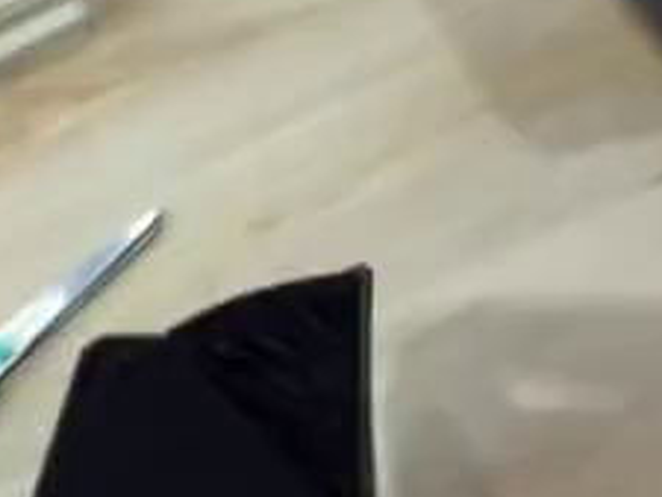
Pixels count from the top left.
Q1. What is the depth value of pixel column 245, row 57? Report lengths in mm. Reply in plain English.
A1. Seen from the camera, pixel column 245, row 57 lies at a depth of 478 mm.

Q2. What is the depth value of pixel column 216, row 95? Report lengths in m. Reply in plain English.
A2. The range from the camera to pixel column 216, row 95 is 0.477 m.

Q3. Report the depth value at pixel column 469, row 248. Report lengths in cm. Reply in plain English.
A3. Pixel column 469, row 248 sits 44.2 cm from the camera.

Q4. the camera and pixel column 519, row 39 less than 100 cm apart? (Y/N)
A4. Y

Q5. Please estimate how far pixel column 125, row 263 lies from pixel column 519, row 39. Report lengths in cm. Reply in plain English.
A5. distance from pixel column 125, row 263 to pixel column 519, row 39 is roughly 19.5 cm

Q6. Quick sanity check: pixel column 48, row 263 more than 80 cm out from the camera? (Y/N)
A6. N

